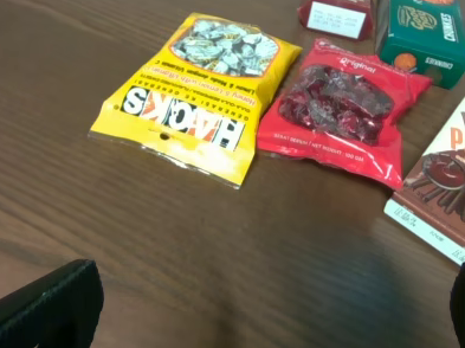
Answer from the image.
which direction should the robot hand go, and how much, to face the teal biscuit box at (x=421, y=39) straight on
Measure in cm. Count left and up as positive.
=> -13.4, +0.6
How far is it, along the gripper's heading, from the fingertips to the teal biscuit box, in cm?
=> 28.3
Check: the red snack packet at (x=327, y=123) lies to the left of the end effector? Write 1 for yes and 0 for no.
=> 0
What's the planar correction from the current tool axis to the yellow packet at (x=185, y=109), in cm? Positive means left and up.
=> +6.2, -2.4
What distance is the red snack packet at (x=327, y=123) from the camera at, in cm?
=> 27.5
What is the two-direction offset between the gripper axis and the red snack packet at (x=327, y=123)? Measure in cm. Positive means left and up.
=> -3.8, -3.5
